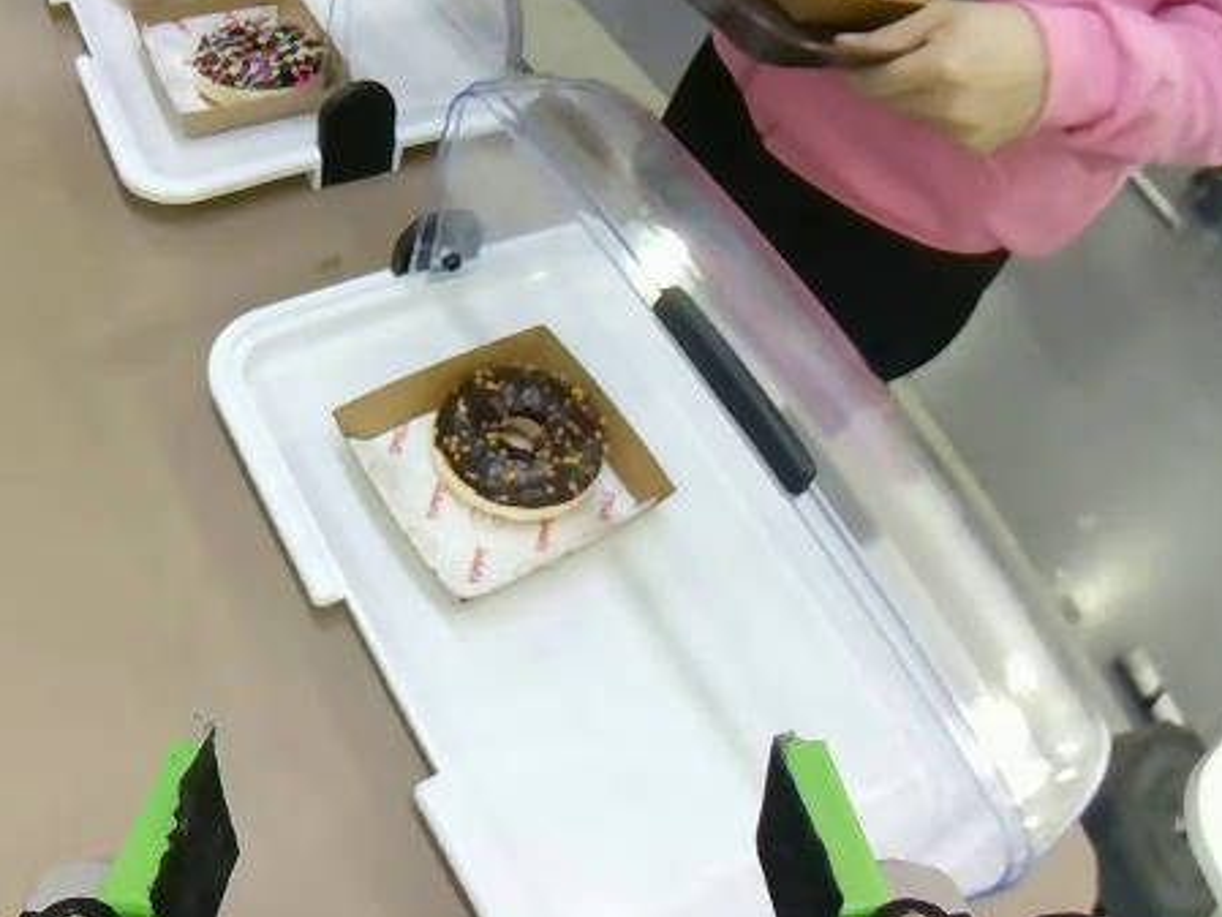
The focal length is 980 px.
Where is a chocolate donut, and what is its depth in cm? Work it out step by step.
Location: (518, 439)
Edge pixels: (434, 443), (602, 443)
Span in pixels = 602 - 434 = 168 px
True span ~ 9.1 cm
Distance = focal length * true span / span in pixels = 980 * 9.1 / 168 = 53.1 cm
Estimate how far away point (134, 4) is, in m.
0.689
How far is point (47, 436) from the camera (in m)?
0.515
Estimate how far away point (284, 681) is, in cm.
47.1
